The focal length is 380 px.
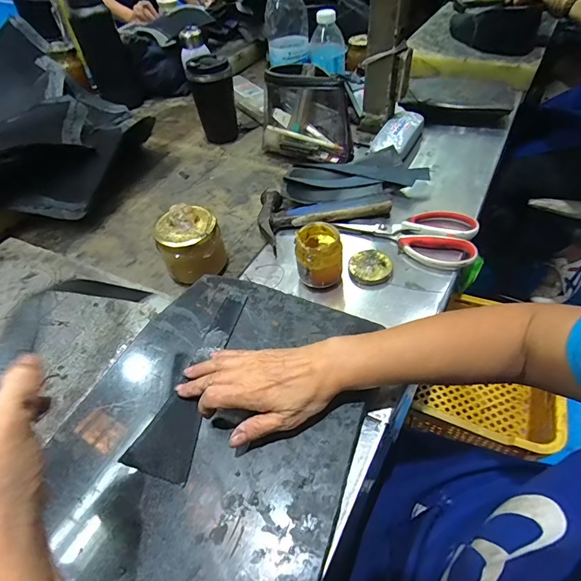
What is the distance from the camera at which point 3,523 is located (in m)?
0.189

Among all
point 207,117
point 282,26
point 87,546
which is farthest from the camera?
point 207,117

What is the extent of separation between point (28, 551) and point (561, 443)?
0.849m

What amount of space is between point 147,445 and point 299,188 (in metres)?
0.433

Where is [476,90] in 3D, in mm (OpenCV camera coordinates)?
(367, -394, 732)

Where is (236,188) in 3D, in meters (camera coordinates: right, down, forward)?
(-0.096, -0.184, 0.689)

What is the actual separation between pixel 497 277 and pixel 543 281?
0.493 feet

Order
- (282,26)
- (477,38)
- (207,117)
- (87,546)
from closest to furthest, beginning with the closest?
(87,546) → (282,26) → (207,117) → (477,38)

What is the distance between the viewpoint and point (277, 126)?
703 millimetres

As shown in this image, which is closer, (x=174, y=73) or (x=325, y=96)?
(x=325, y=96)

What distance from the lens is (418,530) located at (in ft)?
1.334

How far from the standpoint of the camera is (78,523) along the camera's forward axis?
31.9 cm

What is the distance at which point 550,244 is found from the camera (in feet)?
3.647

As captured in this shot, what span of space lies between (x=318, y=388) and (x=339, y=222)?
1.010 ft

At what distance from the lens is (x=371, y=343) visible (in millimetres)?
348

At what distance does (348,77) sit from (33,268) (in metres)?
0.688

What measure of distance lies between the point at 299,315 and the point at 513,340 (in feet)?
0.697

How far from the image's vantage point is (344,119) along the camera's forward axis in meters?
0.650

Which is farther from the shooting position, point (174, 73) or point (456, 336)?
point (174, 73)

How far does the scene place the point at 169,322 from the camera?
0.436 m

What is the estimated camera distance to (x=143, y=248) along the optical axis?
0.607 meters

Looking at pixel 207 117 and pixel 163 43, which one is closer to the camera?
pixel 207 117

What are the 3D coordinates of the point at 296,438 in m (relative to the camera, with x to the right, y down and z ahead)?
(0.006, 0.133, 0.348)
